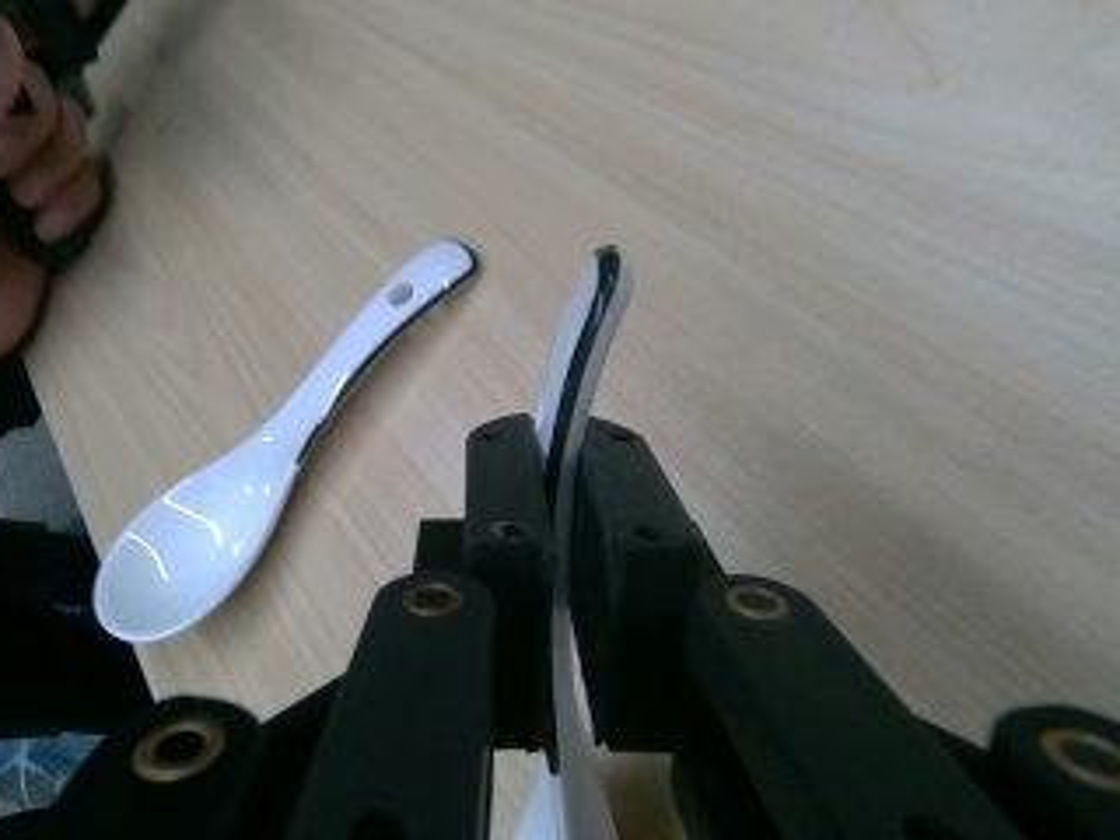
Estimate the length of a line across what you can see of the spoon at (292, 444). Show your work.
Actual size: about 13.3 cm
Endpoints: (108, 629), (474, 263)
Size in the image = sqrt((474 - 108)^2 + (629 - 263)^2) = 518 px
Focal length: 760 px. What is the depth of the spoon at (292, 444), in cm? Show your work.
Depth = focal length * actual size / size in the image = 760 * 13.3 / 518 = 19.5 cm
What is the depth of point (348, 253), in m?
0.22
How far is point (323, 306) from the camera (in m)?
0.22
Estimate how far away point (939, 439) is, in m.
0.13
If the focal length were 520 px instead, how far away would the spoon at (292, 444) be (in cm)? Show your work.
Depth = focal length * actual size / size in the image = 520 * 13.3 / 518 = 13.4 cm
